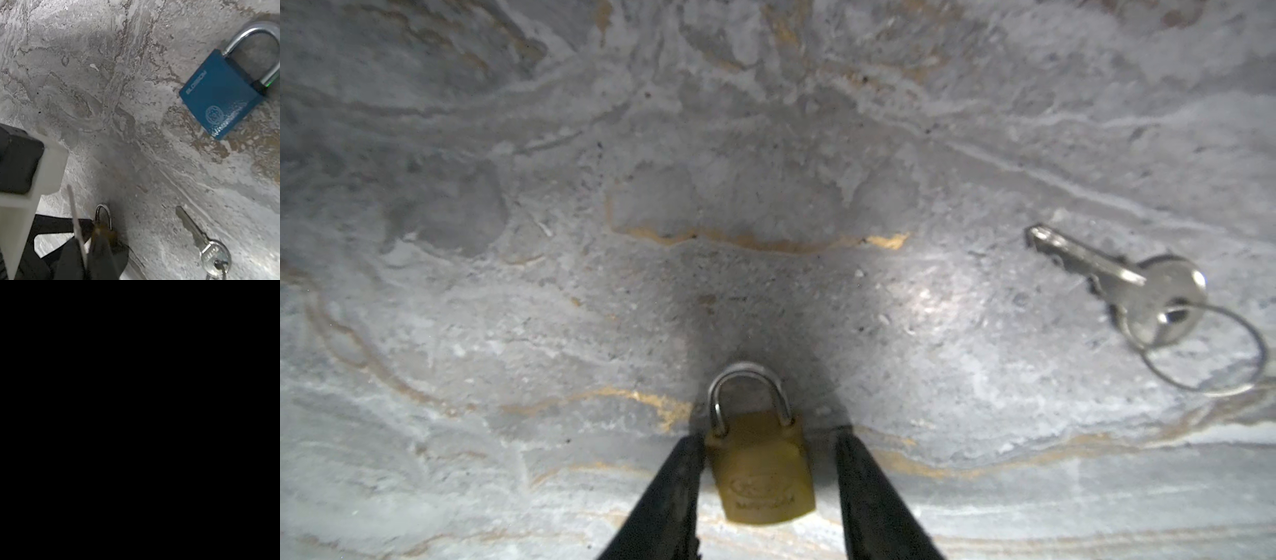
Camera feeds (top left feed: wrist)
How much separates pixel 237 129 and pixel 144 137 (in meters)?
0.071

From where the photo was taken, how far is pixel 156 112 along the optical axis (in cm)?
22.1

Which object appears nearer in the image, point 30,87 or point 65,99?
point 65,99

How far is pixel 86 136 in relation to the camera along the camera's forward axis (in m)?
0.281

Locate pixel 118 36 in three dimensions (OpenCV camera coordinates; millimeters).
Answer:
(-19, -84, 241)

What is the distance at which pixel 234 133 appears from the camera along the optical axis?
0.185m

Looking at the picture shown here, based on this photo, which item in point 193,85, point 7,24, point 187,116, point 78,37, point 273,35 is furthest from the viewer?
point 7,24

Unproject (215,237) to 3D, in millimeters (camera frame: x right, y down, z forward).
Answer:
(43, 53, 200)

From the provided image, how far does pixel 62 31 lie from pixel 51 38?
0.086 ft

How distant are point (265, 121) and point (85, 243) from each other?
164 millimetres

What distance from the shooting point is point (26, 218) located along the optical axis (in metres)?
0.165

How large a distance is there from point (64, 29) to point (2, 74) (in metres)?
0.178

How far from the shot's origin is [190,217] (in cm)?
21.0

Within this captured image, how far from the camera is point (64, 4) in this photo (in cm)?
29.1

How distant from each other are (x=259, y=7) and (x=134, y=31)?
0.094m

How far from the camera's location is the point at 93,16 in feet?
0.857

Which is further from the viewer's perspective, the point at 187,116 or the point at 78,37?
the point at 78,37

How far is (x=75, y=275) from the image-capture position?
8.0cm

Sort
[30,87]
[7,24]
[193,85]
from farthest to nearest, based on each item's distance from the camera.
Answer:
[7,24], [30,87], [193,85]

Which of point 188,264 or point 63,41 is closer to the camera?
point 188,264

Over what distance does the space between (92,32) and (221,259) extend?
0.643ft

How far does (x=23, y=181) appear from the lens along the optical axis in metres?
0.156

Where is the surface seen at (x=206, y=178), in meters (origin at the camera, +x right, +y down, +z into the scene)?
(0.039, 0.021, 0.200)
